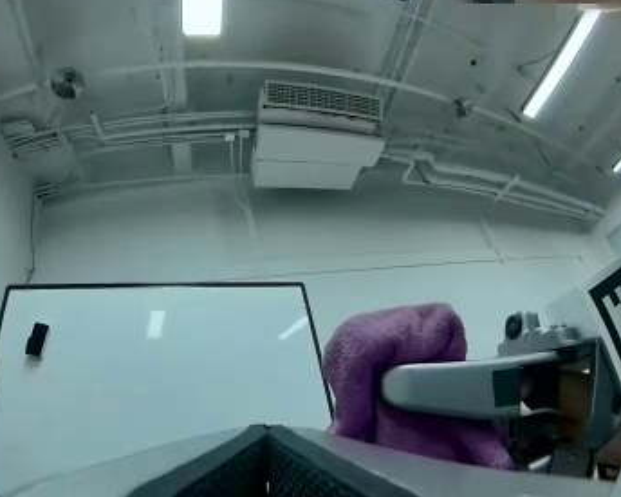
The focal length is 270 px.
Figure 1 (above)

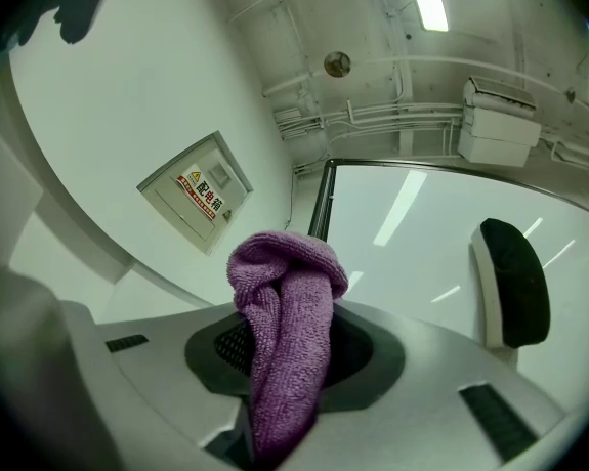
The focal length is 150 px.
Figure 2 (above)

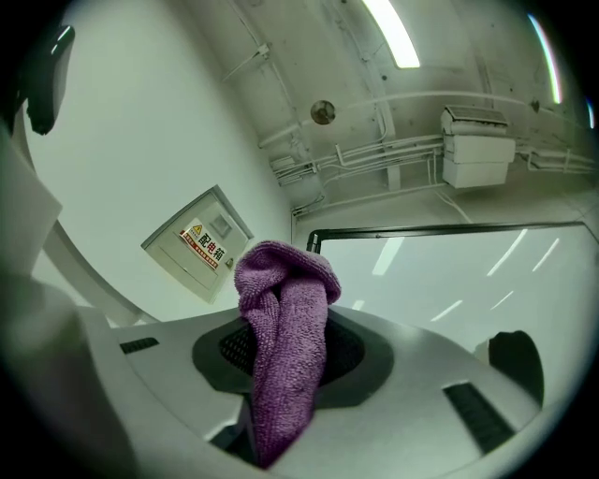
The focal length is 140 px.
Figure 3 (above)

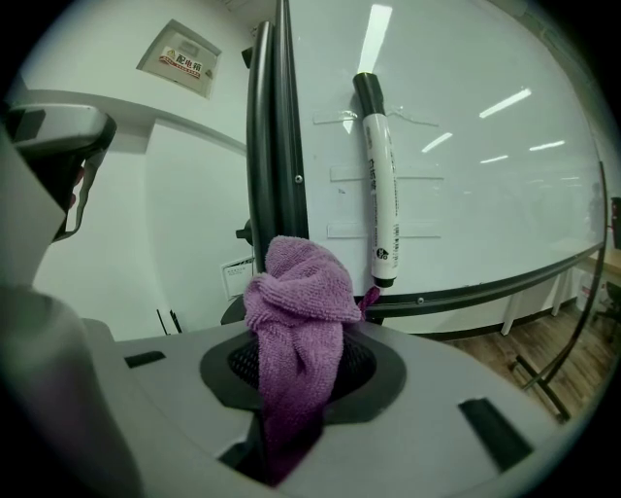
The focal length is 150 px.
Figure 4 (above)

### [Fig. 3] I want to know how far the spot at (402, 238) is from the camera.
0.17 metres

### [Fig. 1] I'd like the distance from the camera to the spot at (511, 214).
3.42 metres

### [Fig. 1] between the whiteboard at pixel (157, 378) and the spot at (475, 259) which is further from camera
the spot at (475, 259)

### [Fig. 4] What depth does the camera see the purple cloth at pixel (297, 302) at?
0.07 metres

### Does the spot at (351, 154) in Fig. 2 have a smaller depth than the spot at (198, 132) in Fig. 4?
no

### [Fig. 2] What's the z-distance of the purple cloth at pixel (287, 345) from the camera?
0.06 metres

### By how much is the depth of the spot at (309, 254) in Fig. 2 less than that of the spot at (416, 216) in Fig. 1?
2.66 metres

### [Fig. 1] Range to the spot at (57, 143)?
1.42 metres

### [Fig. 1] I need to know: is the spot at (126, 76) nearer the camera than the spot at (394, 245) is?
yes

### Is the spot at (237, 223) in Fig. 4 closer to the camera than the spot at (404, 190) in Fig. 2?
no

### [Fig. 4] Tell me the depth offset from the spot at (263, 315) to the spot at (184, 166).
0.49 metres

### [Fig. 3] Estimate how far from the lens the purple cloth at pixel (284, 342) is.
0.06 metres

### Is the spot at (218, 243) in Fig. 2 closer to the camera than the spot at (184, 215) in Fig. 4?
no

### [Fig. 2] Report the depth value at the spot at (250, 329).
0.07 metres

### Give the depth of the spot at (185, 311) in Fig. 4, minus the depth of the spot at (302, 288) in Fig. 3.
0.50 metres

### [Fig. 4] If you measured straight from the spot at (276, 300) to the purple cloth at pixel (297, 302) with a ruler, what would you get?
0.01 metres

